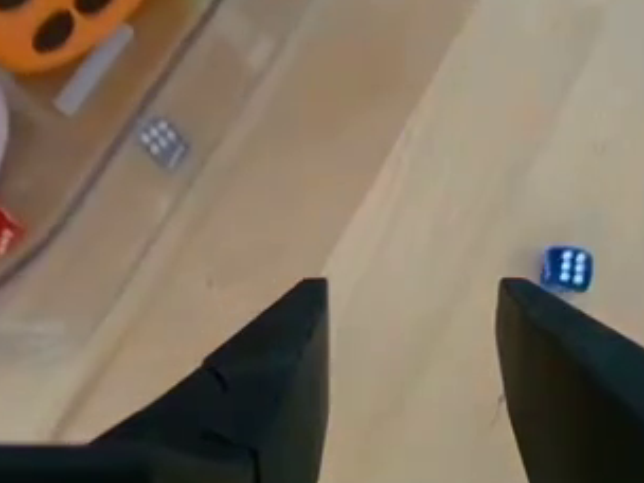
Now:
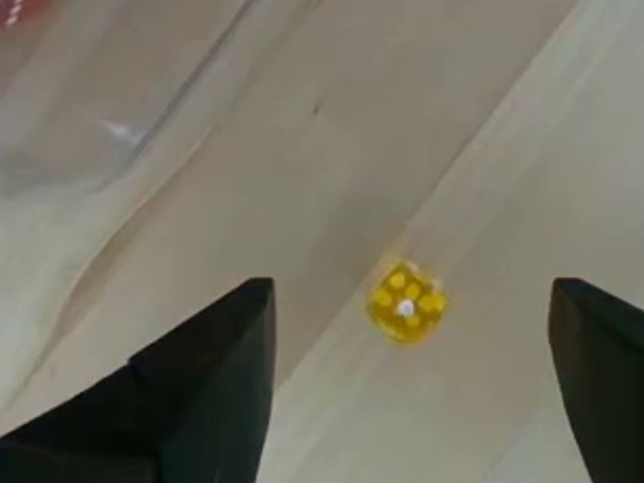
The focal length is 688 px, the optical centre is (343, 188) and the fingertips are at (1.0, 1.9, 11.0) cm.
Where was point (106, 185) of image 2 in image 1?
[76, 350]
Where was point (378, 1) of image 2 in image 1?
[242, 214]
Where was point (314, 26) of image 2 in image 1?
[205, 233]
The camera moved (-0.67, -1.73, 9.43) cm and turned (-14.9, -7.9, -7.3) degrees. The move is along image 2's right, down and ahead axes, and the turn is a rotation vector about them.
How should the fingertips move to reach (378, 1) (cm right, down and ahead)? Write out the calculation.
Same point in image 1: (242, 214)
Lens distortion: small
Corrected for the turn = (242, 214) rotated by (14.9, 7.9, 7.3) degrees = (346, 26)
Parallax in x = 346 - 378 = -32 px
Pixels from centre = 346 - 343 = 3 px
Depth = (focal length * move right - pixels from centre * move ahead) / parallax = (688 * (-0.67) - 3 * 9.43) / (-32) = (-460.96 - 28.29) / (-32) = -489.25 / (-32) = 15.3 cm
Right of the camera = (x - centre x) * depth / focal length = (378 - 343) * 15.3 / 688 = 0.8 cm
Down from the camera = (y - centre y) * depth / focal length = (1 - 188) * 15.3 / 688 = -4.2 cm
Offset = (right, down, depth) - fingertips = (0.8, -4.2, 15.3) - (1.0, 1.9, 11.0) = (-0.2, -6.1, 4.3) cm
Between the fingers? no
